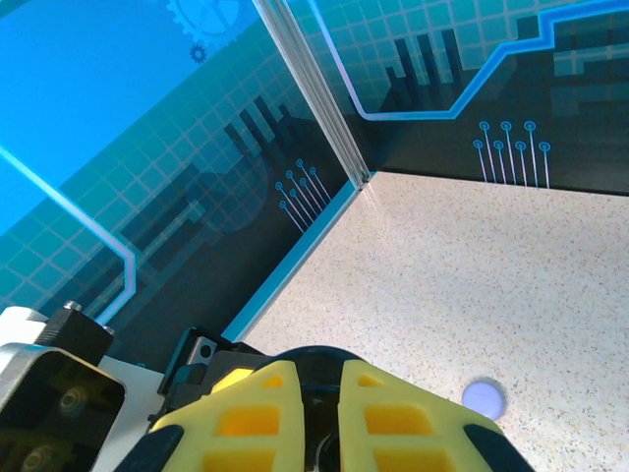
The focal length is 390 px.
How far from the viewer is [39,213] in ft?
1.840

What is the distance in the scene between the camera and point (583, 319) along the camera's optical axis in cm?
49.4

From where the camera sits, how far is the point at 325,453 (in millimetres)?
90

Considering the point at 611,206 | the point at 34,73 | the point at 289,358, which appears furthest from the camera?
the point at 611,206

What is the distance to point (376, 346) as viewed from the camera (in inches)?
24.01

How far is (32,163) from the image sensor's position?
1.783 ft

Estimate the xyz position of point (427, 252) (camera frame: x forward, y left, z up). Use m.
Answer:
(0.691, -0.200, -0.022)

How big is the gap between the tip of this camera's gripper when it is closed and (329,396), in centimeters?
0.4

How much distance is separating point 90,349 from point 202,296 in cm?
64.7

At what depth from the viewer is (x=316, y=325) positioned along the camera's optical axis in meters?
0.695

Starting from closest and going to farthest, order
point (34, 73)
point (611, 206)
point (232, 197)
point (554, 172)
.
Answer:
1. point (34, 73)
2. point (611, 206)
3. point (554, 172)
4. point (232, 197)

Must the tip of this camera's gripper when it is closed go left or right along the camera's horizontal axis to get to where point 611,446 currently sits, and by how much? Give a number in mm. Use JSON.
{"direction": "right", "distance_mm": 309}

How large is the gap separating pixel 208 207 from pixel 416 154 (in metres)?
0.440

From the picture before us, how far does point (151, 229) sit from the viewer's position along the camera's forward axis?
67.3 cm

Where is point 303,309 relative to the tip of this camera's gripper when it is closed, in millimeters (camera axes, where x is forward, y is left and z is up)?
(646, 26, -98)

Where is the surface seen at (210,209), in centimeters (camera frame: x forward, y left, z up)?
(74.0, 20.2, 5.8)

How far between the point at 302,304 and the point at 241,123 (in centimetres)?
37.0

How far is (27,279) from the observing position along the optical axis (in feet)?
1.855

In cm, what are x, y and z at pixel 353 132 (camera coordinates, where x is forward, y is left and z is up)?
(88.7, -8.6, 24.8)

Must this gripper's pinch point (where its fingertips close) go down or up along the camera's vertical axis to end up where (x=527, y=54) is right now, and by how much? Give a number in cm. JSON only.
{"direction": "up", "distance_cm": 29.0}

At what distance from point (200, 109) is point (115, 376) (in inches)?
24.43

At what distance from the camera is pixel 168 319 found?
72.8cm

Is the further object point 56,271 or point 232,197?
point 232,197

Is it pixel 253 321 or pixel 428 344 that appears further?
pixel 253 321

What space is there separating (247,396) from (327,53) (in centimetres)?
78.6

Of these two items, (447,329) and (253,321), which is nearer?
(447,329)

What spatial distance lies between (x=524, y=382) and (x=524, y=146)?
0.377m
